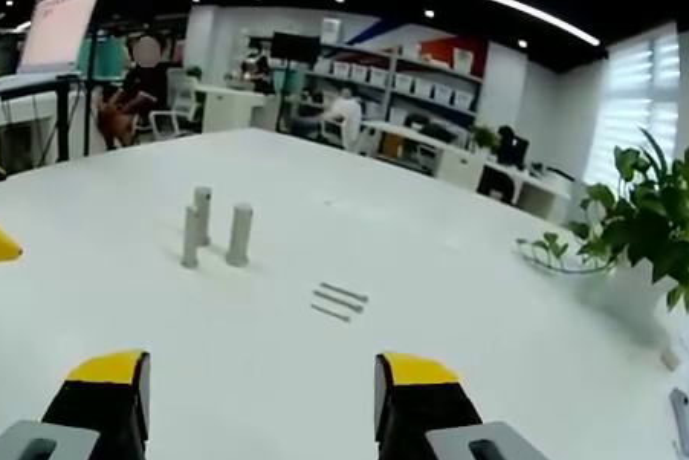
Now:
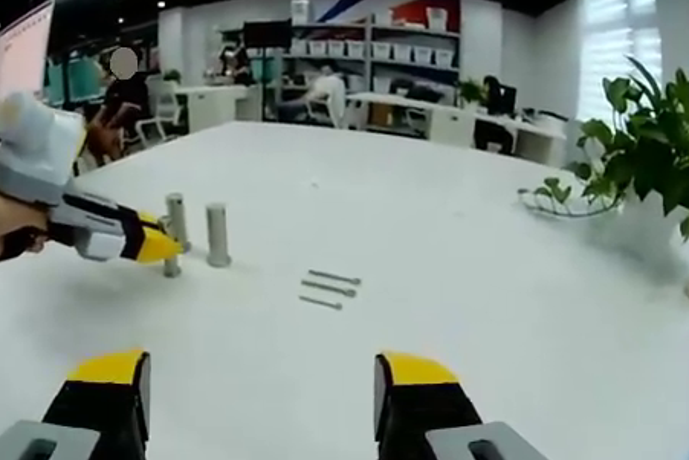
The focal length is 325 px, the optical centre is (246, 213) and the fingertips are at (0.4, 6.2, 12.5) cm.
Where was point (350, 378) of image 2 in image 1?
[352, 390]
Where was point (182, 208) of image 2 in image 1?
[209, 203]
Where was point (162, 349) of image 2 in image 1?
[171, 339]
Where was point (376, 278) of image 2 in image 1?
[381, 298]
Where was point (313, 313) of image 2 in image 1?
[321, 322]
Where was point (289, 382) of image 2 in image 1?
[296, 383]
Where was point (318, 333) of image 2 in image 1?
[324, 343]
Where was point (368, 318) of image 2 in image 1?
[374, 333]
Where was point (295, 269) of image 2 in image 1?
[308, 279]
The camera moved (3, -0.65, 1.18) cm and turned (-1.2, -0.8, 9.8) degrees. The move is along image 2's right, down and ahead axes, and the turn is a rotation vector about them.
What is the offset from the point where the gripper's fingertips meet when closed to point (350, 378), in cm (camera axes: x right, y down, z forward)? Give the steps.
Same point in image 1: (352, 390)
Lens distortion: too large to triangulate
Estimated depth ≈ 19.6 cm
Right of the camera ≈ 7.2 cm
Down from the camera ≈ 11.4 cm
From the fingertips = (right, down, depth) − fingertips = (7.2, 11.4, 19.6) − (0.4, 6.2, 12.5) = (6.8, 5.2, 7.1) cm
Would closing now pinch that exact spot? no
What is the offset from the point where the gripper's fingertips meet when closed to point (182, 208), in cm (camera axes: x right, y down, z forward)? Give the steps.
Same point in image 1: (209, 203)
Lens distortion: small
Without the rotation = (209, 203) rotated by (1.2, 0.8, -9.8) degrees = (212, 202)
Disparity in x = 212 − 182 = 30 px
Pixels from centre = 212 − 246 = -34 px
Depth = (focal length × move right − pixels from centre × move ahead) ÷ disparity = (325 × 3 − (-34) × 1.18) ÷ 30 = (975 − (-40.12)) ÷ 30 = 1015.12 ÷ 30 = 33.8 cm
Right of the camera = (x − centre x) × depth ÷ focal length = (182 − 246) × 33.8 ÷ 325 = -6.7 cm
Down from the camera = (y − centre y) × depth ÷ focal length = (208 − 213) × 33.8 ÷ 325 = -0.5 cm
From the fingertips = (right, down, depth) − fingertips = (-6.7, -0.5, 33.8) − (0.4, 6.2, 12.5) = (-7.1, -6.7, 21.3) cm
Would closing now pinch that exact spot? no
